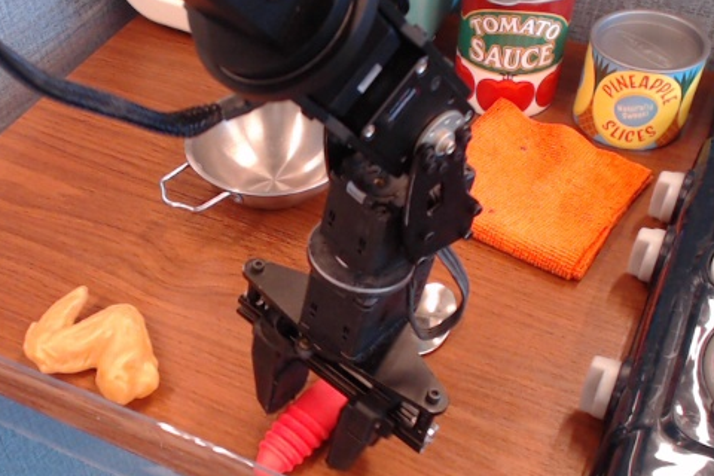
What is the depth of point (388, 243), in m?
0.307
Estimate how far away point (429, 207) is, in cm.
29.2
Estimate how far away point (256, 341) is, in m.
0.379
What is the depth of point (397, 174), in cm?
27.6
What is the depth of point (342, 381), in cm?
36.9
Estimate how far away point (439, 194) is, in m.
0.310
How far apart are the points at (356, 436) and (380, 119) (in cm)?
15.9
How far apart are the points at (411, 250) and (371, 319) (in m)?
0.041
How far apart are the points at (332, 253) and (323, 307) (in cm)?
2.7
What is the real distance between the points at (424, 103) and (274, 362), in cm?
15.5
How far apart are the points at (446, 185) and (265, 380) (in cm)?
13.9
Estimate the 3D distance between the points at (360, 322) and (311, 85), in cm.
13.9
